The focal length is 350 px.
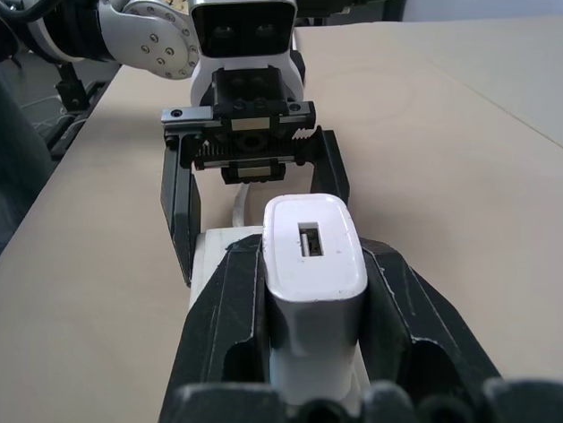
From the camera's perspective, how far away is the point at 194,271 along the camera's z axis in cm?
11.8

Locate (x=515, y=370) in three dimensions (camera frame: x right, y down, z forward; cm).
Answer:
(9.1, 6.2, 13.7)

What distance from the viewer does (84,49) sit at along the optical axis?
0.824 feet

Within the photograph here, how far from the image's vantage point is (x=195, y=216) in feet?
0.505

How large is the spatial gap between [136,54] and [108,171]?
0.282ft

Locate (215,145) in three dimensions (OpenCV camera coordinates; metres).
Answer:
(-0.033, -0.032, 0.174)

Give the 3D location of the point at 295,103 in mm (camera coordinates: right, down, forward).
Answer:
(7, -52, 171)

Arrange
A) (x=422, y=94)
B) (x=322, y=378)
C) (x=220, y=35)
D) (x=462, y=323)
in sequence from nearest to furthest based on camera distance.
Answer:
(x=462, y=323), (x=322, y=378), (x=220, y=35), (x=422, y=94)

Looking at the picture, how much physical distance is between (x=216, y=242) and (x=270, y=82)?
0.092m

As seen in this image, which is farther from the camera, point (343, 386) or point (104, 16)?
point (104, 16)

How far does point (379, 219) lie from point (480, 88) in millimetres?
274

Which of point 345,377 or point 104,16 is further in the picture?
point 104,16

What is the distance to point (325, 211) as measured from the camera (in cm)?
9.1

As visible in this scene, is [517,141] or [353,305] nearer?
[353,305]

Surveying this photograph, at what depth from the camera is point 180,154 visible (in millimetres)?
158

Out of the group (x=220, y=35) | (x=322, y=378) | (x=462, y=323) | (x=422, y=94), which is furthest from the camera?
(x=422, y=94)

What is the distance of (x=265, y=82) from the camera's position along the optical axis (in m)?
0.178

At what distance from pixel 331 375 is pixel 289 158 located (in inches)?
4.73

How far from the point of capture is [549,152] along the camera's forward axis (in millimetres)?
274

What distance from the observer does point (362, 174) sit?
24.3 cm

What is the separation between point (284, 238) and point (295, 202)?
0.016 m

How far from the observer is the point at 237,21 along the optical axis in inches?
5.95

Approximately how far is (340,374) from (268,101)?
124 millimetres
